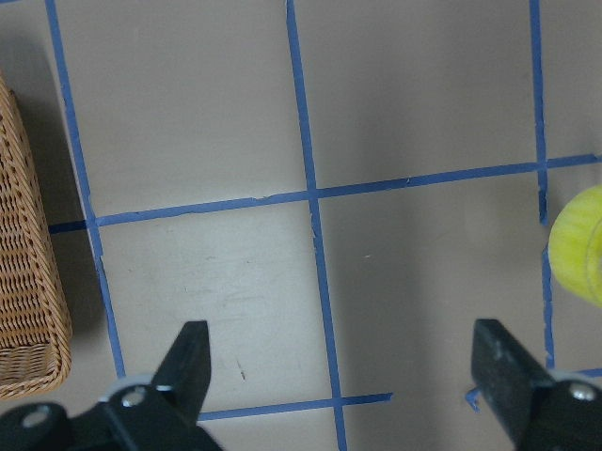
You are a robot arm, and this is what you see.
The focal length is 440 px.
which nearer pixel x=400, y=427 or pixel x=570, y=241: pixel x=570, y=241
depth at pixel x=4, y=84: 15.4 inches
dist pixel x=357, y=184 to pixel x=400, y=427: 11.0 inches
distance from camera to pixel x=357, y=184: 18.1 inches
estimated depth of pixel x=124, y=17: 17.2 inches
pixel x=277, y=317 observed depth: 19.0 inches
pixel x=145, y=132 depth (from camera): 17.9 inches
